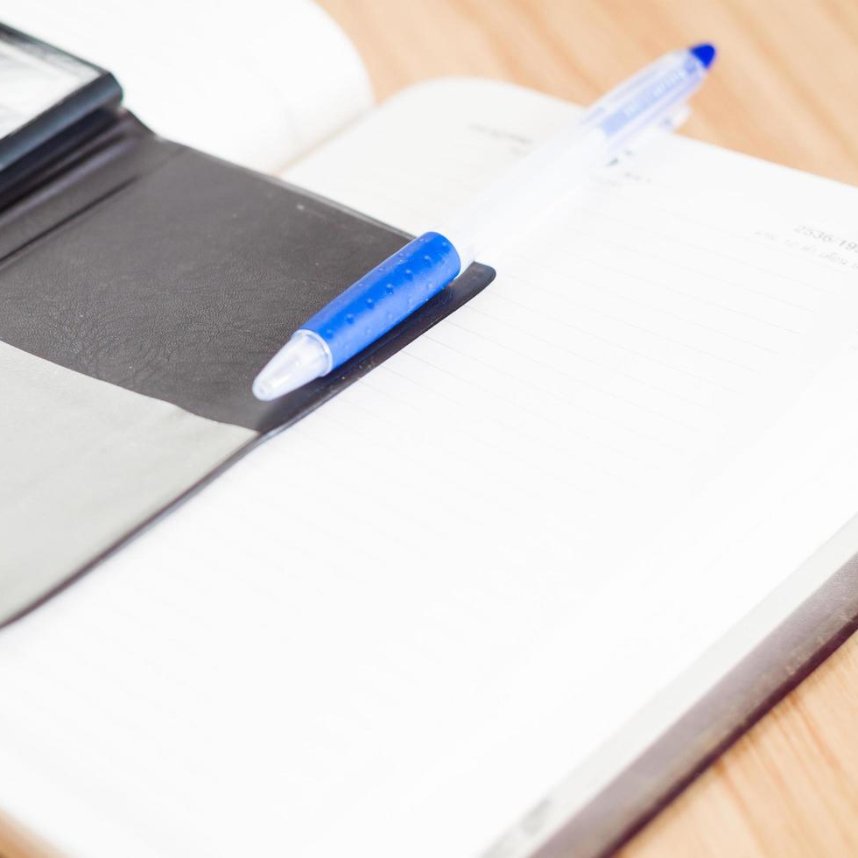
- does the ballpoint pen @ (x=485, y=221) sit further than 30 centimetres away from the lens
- yep
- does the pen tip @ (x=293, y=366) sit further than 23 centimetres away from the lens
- yep
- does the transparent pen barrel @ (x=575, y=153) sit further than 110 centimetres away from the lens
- nope
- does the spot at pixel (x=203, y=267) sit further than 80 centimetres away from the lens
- nope
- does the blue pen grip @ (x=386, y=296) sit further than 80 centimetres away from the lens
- nope
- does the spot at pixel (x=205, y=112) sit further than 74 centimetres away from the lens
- nope
